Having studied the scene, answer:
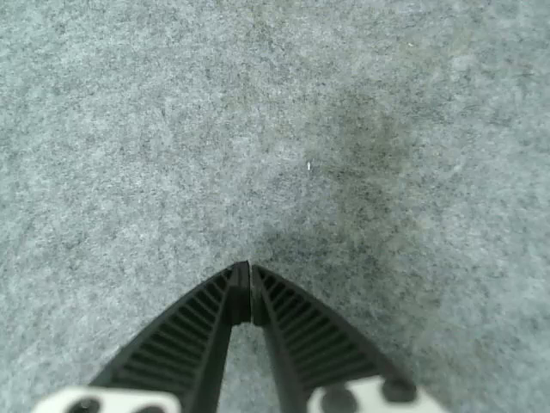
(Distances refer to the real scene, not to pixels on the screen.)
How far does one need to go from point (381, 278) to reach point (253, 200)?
6.3cm

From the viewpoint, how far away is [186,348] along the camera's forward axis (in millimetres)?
91

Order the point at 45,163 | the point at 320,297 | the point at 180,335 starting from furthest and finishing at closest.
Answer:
the point at 45,163
the point at 320,297
the point at 180,335

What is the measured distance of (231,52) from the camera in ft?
0.64

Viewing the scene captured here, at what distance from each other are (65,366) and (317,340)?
0.373 feet

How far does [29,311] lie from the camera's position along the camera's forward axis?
0.525 ft

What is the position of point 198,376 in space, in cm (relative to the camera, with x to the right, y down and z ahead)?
(-1.6, 3.6, 8.2)

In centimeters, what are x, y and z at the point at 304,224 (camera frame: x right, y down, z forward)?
(1.3, 0.7, 16.5)

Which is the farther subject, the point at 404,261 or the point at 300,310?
the point at 404,261

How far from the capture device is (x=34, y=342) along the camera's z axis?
0.16 m

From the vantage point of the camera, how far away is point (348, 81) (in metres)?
0.18

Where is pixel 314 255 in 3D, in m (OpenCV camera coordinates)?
(0.017, 0.020, 0.161)

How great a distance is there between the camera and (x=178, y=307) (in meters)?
0.11

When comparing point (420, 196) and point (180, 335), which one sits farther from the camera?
point (420, 196)

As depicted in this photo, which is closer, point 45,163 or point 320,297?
point 320,297

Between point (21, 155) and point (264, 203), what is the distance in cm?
11.7

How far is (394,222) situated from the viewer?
163 millimetres

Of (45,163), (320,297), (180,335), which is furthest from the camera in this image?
(45,163)

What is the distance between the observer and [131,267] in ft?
0.54

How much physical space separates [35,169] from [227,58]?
0.342 ft

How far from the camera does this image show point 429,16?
0.19 m

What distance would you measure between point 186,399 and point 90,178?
0.430ft

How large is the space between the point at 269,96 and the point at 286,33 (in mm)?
37
